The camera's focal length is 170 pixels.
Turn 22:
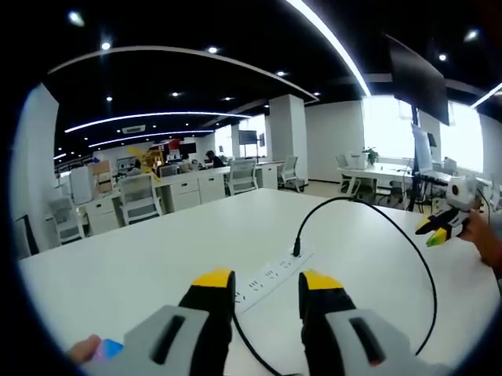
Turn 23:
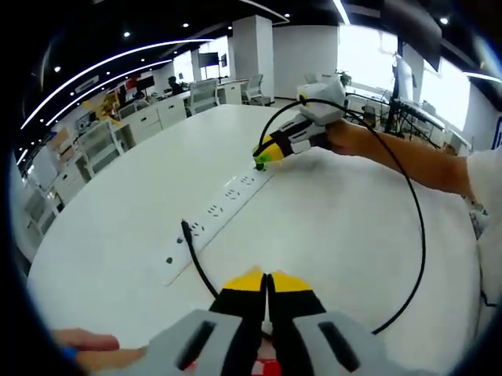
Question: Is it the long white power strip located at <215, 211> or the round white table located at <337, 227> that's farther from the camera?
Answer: The long white power strip

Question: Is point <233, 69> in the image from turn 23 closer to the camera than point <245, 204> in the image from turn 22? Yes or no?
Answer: No

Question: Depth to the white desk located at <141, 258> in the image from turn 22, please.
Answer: Approximately 0.33 metres

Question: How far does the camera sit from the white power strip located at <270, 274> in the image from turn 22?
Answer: Approximately 0.30 metres

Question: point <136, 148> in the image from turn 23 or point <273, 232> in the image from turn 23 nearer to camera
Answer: Point <273, 232> in the image from turn 23

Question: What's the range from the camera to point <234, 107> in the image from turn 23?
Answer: Approximately 0.80 metres

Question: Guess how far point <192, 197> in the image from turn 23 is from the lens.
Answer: Approximately 0.28 metres

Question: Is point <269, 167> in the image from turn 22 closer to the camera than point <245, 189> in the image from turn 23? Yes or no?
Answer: No

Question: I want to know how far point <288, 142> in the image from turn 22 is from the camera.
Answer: Approximately 4.16 metres

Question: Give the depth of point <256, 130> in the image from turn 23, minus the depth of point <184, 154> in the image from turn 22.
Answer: -4.51 metres

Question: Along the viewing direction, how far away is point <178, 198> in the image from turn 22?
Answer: Approximately 1.94 metres

